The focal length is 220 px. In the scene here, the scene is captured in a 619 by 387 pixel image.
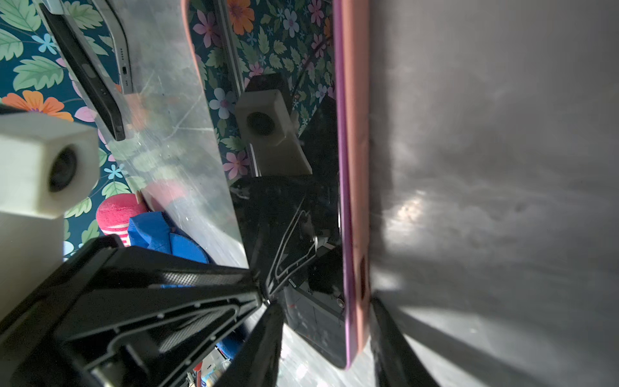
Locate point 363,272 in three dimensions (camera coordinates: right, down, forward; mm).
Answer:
(16, 31, 85)

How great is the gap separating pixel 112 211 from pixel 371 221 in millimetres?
499

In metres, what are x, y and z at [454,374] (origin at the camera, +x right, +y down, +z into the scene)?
(0.051, 0.069, 0.084)

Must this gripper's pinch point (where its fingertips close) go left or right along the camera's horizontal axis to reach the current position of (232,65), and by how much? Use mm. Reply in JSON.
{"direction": "left", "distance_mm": 33}

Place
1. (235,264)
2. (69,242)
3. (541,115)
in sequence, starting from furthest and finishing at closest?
1. (69,242)
2. (235,264)
3. (541,115)

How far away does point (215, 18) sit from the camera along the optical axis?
0.08 metres

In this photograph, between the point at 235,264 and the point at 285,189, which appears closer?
the point at 285,189

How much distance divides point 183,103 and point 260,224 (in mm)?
101

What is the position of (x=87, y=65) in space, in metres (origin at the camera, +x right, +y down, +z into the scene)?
(-0.280, -0.135, 0.255)

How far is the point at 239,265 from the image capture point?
0.657ft

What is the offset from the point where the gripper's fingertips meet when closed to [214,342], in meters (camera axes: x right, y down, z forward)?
(-0.059, 0.030, 0.025)

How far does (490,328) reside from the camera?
68mm

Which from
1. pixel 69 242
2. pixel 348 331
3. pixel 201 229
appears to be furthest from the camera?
pixel 69 242

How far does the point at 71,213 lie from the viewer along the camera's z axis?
48.5 centimetres

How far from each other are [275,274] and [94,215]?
659mm

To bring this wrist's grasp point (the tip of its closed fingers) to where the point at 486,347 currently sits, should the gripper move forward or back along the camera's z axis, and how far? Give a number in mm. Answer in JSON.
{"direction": "back", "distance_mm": 23}

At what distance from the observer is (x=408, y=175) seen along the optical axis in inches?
2.64

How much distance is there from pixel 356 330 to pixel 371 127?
3.15 inches

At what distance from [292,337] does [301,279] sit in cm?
11.0

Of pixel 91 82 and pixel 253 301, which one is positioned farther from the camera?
pixel 91 82

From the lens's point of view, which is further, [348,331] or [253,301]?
[253,301]

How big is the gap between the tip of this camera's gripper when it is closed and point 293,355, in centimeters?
14.3

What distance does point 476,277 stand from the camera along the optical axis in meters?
0.07

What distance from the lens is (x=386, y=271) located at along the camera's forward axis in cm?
8.8

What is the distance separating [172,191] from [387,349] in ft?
0.90

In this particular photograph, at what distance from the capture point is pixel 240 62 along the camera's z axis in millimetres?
79

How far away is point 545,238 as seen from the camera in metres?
0.05
